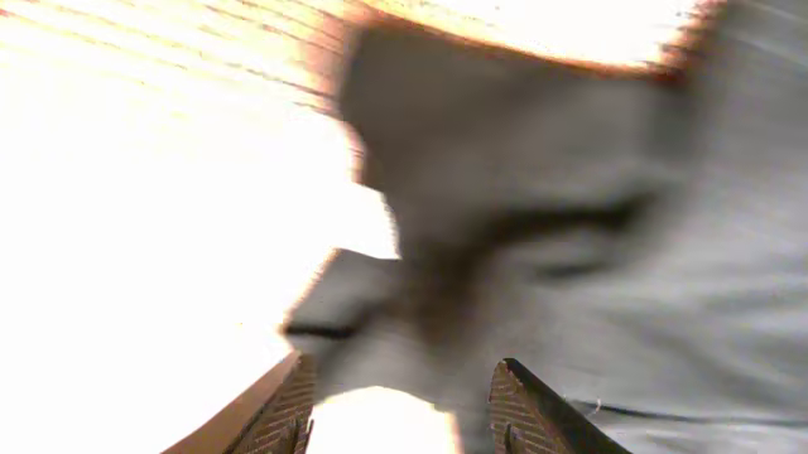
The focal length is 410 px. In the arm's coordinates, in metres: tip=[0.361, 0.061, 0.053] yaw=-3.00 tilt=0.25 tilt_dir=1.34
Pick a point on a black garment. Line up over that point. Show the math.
Black garment: pixel (604, 228)
Going straight down, the gripper lands at: (419, 216)
Offset right in the picture ≈ 0.062 m
Offset up in the picture ≈ 0.000 m
Picture right, in the arm's axes = (cos(yaw), sin(yaw)) = (cos(-3.00), sin(-3.00)) = (-0.990, -0.141)
Picture up, in the arm's axes = (-sin(yaw), cos(yaw)) = (0.141, -0.990)
Move = offset right × picture right + offset up × picture up = 0.062 × (-0.990, -0.141) + 0.000 × (0.141, -0.990) = (-0.061, -0.009) m
Target = tip + move = (0.361, 0.061) + (-0.061, -0.009) = (0.300, 0.052) m
Length of the move = √((-0.061)² + (-0.009)²) = 0.062 m
Lined up already (within 0.02 m)? 0.062 ≥ 0.02, so no
